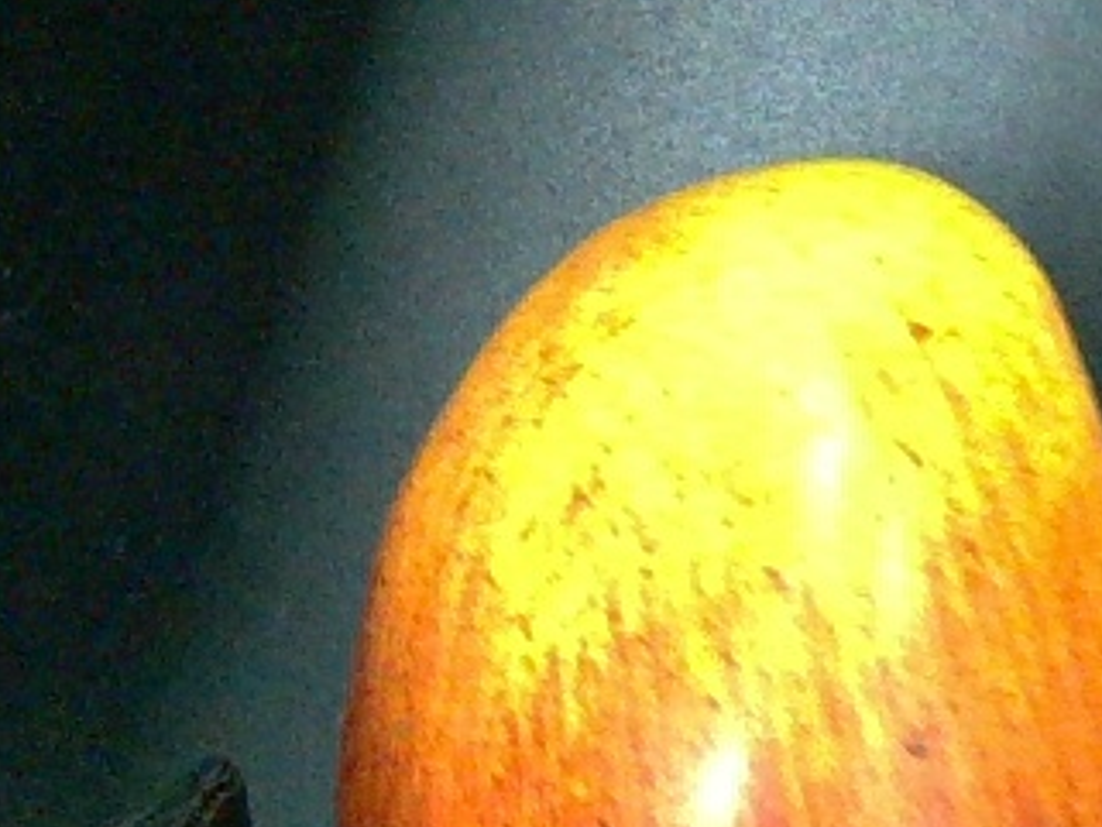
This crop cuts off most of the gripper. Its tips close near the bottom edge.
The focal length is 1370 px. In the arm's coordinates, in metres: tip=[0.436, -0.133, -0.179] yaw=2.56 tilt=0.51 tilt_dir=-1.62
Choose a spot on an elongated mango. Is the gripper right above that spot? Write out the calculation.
Elongated mango: at (805, 701)
Spot straight below the gripper: (805, 820)
Gap right in the image: about 0.005 m
Gap up in the image: about 0.015 m
Image right, in the arm's axes = (cos(yaw), sin(yaw)) = (cos(2.56), sin(2.56)) = (-0.836, 0.549)
Image up, in the arm's axes = (-sin(yaw), cos(yaw)) = (-0.549, -0.836)
Move = gap right * image right + gap up * image up = 0.005 * (-0.836, 0.549) + 0.015 * (-0.549, -0.836) = (-0.012, -0.010) m
Target = tip + move = (0.436, -0.133) + (-0.012, -0.010) = (0.424, -0.143) m
Distance to move = sqrt((-0.012)^2 + (-0.010)^2) = 0.016 m
Lined up (within 0.02 m)? 0.016 < 0.02, so yes
